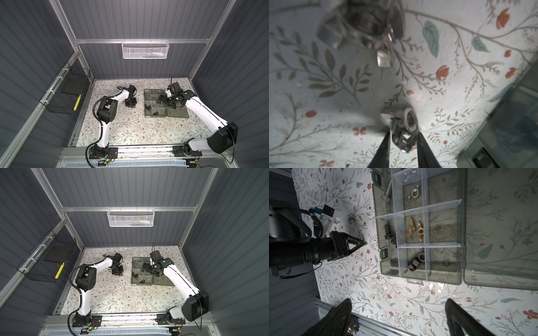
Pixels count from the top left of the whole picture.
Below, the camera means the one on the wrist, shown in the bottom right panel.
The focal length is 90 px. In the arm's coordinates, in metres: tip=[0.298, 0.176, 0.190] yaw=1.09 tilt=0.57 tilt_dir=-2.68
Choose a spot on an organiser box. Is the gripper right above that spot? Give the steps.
Organiser box: pixel (443, 281)
Going straight down, the gripper lands at: (424, 266)
Offset right in the image ≈ 0.039 m
Offset up in the image ≈ -0.027 m
Image right, in the arm's axes = (cos(yaw), sin(yaw)) = (cos(1.09), sin(1.09)) = (0.462, 0.887)
Image up, in the arm's axes = (-sin(yaw), cos(yaw)) = (-0.887, 0.462)
Move = offset right * image right + offset up * image up = 0.039 * (0.462, 0.887) + (-0.027) * (-0.887, 0.462) = (0.042, 0.022) m
New position = tip + move = (0.298, 0.176) + (0.042, 0.022) = (0.340, 0.198) m
Distance to move = sqrt(0.042^2 + 0.022^2) = 0.047 m
Lined up (within 0.02 m)? 0.047 >= 0.02, so no
